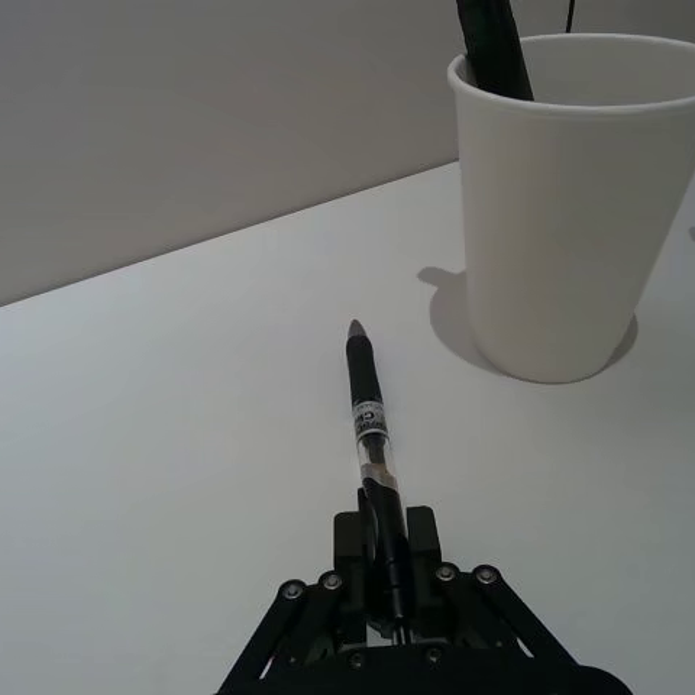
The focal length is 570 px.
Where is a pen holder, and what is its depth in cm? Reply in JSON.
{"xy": [569, 216], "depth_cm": 17.5}
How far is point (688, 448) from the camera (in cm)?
20.7
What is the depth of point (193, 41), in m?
0.277
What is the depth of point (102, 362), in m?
0.261
